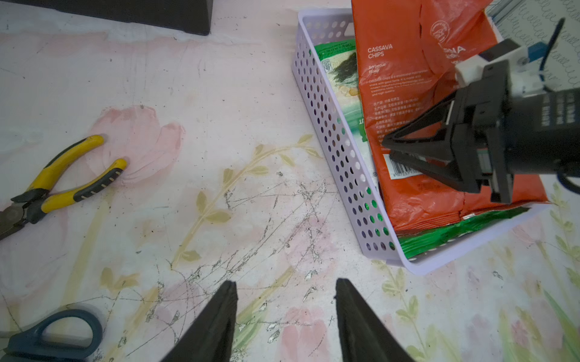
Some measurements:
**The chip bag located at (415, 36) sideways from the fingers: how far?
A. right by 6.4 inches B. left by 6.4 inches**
A

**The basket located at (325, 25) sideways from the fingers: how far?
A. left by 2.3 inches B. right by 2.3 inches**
B

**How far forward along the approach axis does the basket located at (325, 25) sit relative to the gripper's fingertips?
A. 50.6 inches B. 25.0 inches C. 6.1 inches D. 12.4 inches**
D

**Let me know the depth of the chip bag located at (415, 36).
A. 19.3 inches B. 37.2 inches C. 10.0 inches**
C

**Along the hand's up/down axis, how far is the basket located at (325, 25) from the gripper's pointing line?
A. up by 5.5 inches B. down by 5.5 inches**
A

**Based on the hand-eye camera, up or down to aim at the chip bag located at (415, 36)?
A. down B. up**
B

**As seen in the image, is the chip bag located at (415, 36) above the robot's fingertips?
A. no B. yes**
B

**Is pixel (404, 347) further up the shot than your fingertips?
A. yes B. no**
B

